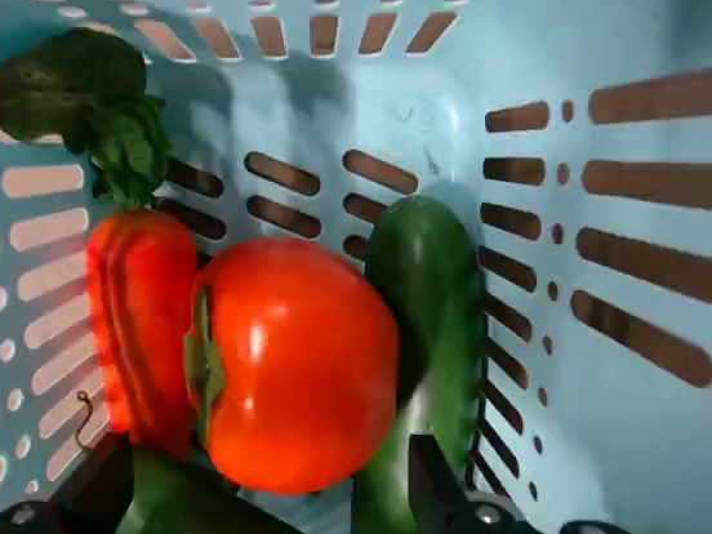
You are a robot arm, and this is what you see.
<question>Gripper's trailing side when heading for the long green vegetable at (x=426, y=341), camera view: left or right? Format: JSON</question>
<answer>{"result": "left"}</answer>
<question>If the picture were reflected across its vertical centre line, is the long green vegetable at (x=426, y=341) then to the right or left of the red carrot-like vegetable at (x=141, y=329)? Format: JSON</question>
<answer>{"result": "left"}</answer>
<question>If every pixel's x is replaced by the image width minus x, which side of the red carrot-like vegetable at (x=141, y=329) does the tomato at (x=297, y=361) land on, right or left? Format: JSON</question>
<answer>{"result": "left"}</answer>
